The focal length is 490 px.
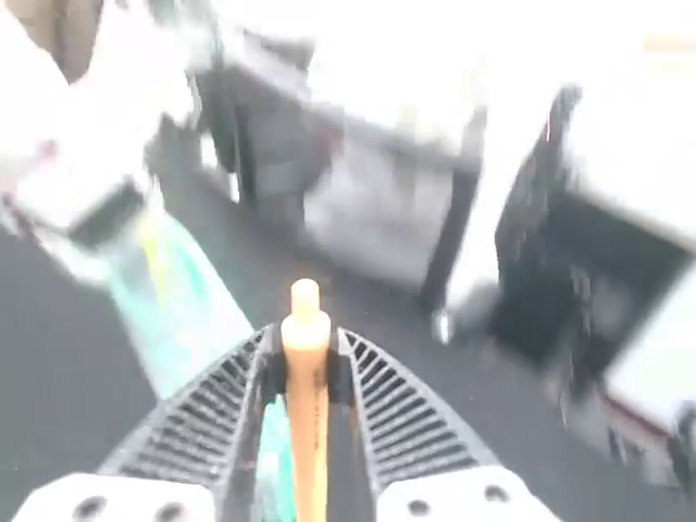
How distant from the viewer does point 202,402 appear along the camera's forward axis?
3.74 inches

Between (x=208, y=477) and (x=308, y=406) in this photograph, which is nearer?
(x=208, y=477)

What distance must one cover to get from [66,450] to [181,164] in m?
0.46

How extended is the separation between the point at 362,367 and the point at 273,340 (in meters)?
0.02

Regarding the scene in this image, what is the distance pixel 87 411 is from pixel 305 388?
313 mm

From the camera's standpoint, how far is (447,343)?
531 mm

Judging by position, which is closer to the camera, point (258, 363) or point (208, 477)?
point (208, 477)

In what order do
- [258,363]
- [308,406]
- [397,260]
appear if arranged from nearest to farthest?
[258,363] → [308,406] → [397,260]

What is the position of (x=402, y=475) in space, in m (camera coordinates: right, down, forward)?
(0.010, 0.037, 0.082)

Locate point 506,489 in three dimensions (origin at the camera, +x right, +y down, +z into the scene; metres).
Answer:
(0.025, 0.036, 0.075)

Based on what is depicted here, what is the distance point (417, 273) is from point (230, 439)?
0.73 meters

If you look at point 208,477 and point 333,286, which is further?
point 333,286

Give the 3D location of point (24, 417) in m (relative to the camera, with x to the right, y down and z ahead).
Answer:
(-0.228, 0.117, 0.355)

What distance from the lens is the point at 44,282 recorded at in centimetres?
46.5

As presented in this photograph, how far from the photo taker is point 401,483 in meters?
0.08

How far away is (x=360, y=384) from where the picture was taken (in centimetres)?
10.4

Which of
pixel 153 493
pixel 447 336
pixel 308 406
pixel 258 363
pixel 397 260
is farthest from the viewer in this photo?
pixel 397 260

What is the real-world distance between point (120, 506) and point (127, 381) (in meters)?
0.36

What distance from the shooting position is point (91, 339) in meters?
0.42

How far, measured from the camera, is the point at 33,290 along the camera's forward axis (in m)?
0.45

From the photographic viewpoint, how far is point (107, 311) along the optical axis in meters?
0.45

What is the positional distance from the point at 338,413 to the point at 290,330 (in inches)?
12.63

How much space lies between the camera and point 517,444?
44.1 cm
